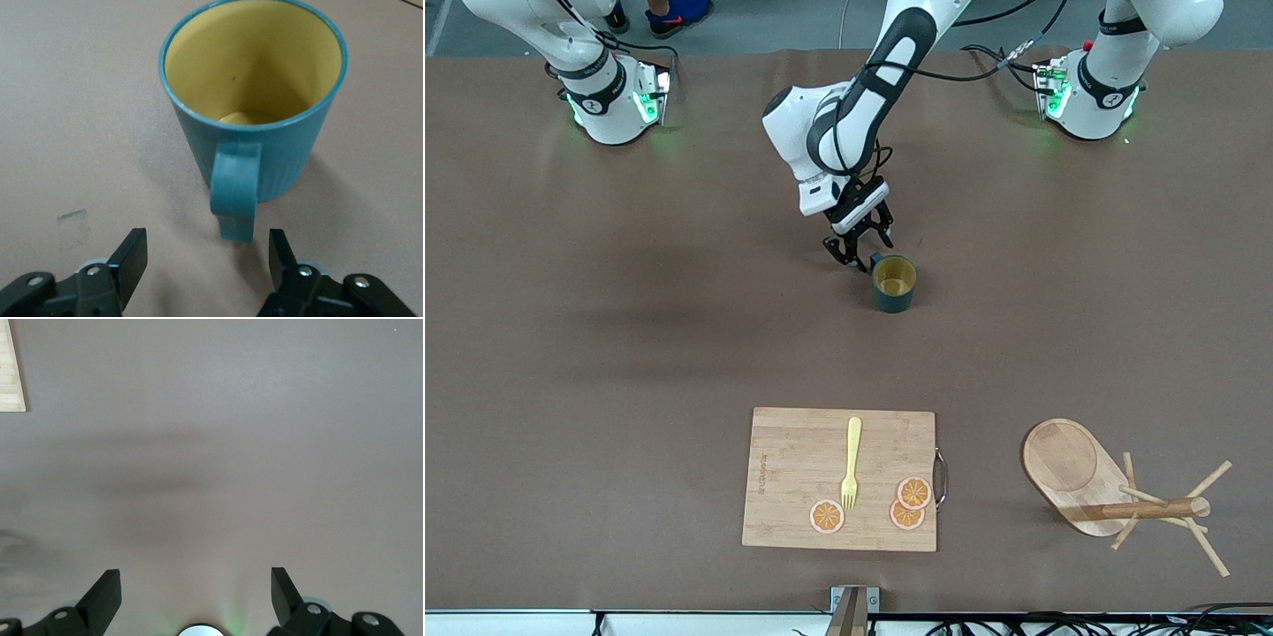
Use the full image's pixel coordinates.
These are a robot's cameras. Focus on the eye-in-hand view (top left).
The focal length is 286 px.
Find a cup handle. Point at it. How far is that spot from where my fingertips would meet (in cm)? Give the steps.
Where the fingertips would meet: pixel (207, 251), depth ≈ 16.4 cm
Cup handle: pixel (236, 192), depth ≈ 10.8 cm
Forward = object depth - fingertip depth = 10.8 - 16.4 = -5.6 cm
Right of the fingertips ≈ 1.5 cm
Down from the fingertips ≈ -4.4 cm
Distance = √(forward² + right² + down²) = √((-5.6)² + 1.5² + (-4.4)²) = 7.3 cm
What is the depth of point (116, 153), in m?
0.216
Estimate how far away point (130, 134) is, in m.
0.224
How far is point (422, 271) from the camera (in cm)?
16.3
